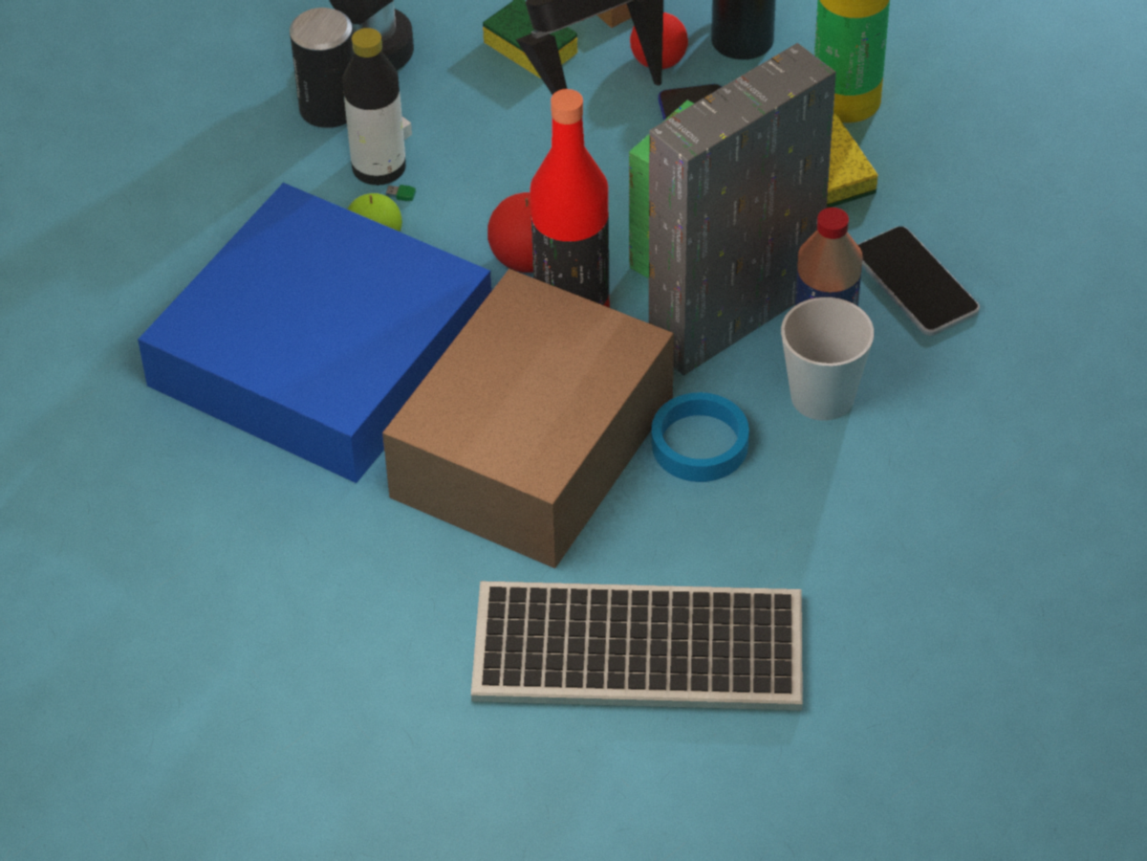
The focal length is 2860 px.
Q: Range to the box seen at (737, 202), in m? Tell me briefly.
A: 2.74m from the camera.
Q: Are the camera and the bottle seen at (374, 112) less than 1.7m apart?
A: no
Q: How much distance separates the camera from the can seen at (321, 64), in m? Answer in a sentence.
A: Its depth is about 3.03m.
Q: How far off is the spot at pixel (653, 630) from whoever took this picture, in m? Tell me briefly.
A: About 2.64m from the camera.
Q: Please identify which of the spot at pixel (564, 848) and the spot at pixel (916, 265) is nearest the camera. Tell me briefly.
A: The spot at pixel (564, 848), by the look of it.
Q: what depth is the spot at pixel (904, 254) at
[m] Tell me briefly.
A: 2.96m or so.
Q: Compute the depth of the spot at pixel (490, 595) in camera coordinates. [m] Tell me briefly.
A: 2.67m, roughly.
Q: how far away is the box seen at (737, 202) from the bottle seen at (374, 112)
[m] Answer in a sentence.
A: I get 0.45m.
